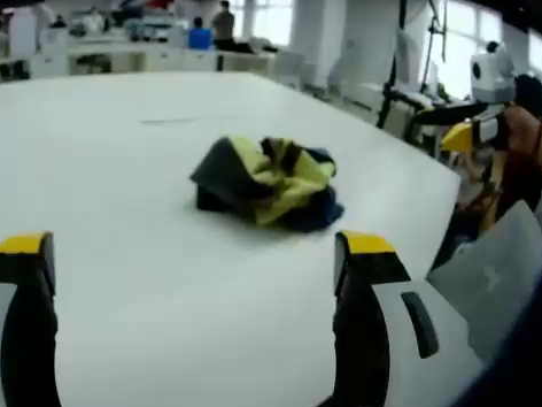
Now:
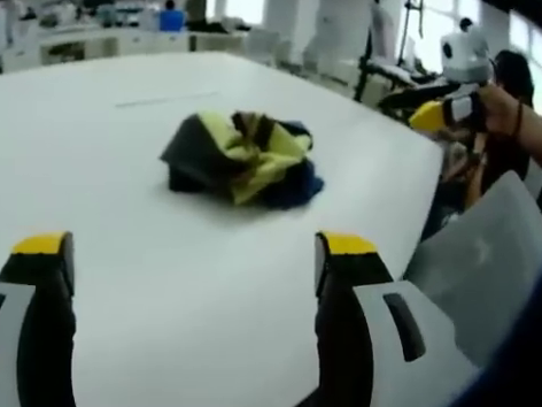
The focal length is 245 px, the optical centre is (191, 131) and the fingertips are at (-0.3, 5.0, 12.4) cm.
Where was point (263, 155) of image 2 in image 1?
[288, 180]
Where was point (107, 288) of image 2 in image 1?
[126, 297]
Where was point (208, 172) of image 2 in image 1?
[235, 194]
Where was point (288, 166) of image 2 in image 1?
[312, 192]
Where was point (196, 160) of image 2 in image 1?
[225, 182]
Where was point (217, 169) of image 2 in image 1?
[244, 191]
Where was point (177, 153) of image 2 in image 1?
[206, 174]
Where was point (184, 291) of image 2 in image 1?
[204, 305]
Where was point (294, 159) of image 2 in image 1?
[318, 185]
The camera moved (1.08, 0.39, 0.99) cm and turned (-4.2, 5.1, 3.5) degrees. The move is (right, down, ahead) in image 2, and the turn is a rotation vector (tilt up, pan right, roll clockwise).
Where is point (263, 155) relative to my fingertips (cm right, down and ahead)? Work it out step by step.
In image 1: (288, 180)
Lens distortion: small
Corrected for the turn = (288, 180) rotated by (4.2, -5.1, -3.5) degrees = (265, 155)
Parallax in x = 265 - 263 = 2 px, too small to triangulate
Depth: about 27.7 cm
Right of the camera: about 8.4 cm
Down from the camera: about 2.8 cm
Offset = (right, down, depth) - fingertips = (8.4, 2.8, 27.7) - (-0.3, 5.0, 12.4) = (8.7, -2.2, 15.3) cm
Between the fingers? no
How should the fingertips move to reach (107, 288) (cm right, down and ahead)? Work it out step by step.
In image 1: (126, 297)
Lens distortion: too large to triangulate
Depth: about 16.9 cm
Right of the camera: about -7.2 cm
Down from the camera: about 13.4 cm
Offset = (right, down, depth) - fingertips = (-7.2, 13.4, 16.9) - (-0.3, 5.0, 12.4) = (-6.9, 8.4, 4.5) cm
Between the fingers? no
